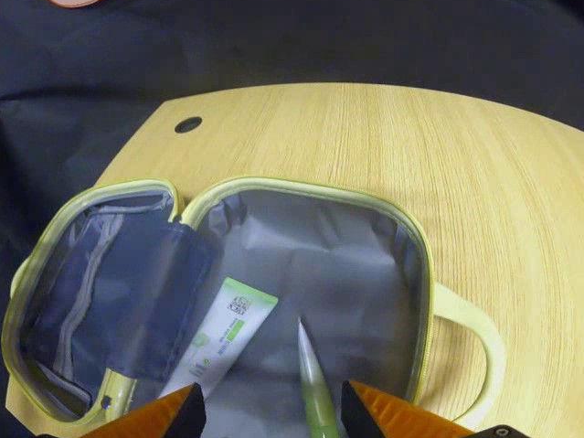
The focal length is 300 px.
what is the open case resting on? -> It's resting on a light wood-grain tabletop.
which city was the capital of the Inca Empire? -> Cusco was the capital of the Inca Empire.
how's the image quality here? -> A bit soft and grainy, but readable
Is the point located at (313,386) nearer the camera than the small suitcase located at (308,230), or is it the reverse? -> Looking at the point located at (313,386) and the small suitcase located at (308,230), what sits nearer the lens is the point located at (313,386).
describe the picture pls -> A wrist or gripper camera looks down at an open case with pale yellow-green edging and a dark lining, holding a couple of small items, with orange-and-black gripper fingers at the bottom edge.
